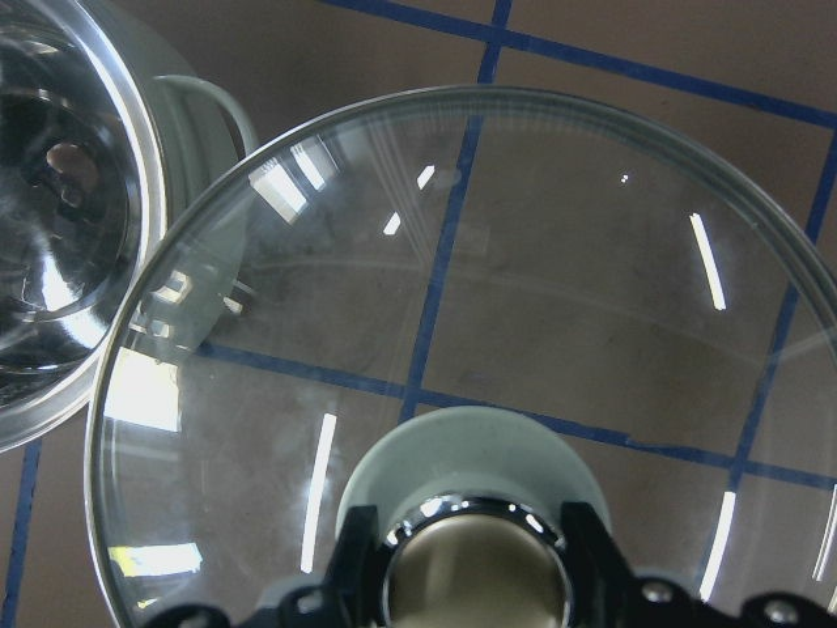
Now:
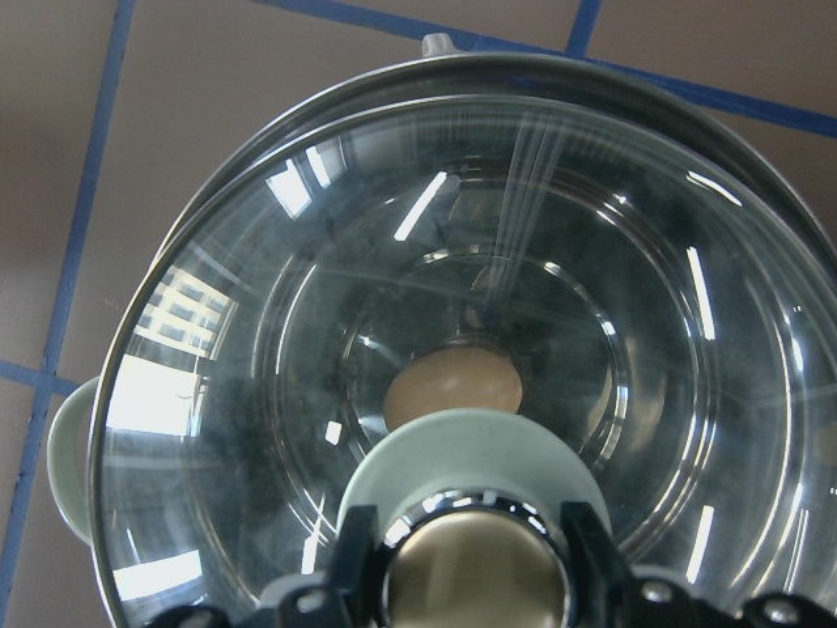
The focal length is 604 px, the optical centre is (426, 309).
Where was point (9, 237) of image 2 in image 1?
out of view
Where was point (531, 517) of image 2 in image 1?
moved
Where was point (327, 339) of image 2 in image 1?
out of view
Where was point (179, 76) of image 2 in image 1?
out of view
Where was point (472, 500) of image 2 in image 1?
moved
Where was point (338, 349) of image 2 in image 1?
out of view
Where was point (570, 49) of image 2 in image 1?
out of view
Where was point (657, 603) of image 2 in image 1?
on the gripper
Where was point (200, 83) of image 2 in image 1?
out of view
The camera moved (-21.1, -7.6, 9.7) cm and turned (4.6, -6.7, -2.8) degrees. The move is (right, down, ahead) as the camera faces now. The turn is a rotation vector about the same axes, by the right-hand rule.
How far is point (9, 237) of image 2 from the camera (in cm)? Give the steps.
Match in image 1: out of view, so can't triangulate
Depth ≈ 34.4 cm
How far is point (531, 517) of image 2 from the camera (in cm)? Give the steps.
Match in image 1: it moved, so can't triangulate
Depth ≈ 13.1 cm
